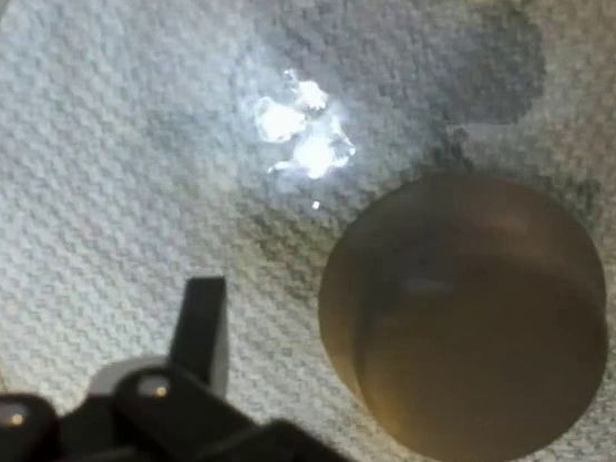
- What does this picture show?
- A round, smooth brownish object and a brightly shining patch are on a pale grey textured surface, with dark gripper parts at the lower left.
- distance from camera to pixel 279,194?
- Approximately 20.7 cm
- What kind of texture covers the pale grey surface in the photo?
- It has a fine, bumpy texture of small repeated dimples.
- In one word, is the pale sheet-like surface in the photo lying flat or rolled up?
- Flat
- Say which is more distant from the camera: pixel 442,324 or the bright glare at 305,135.
- The bright glare at 305,135
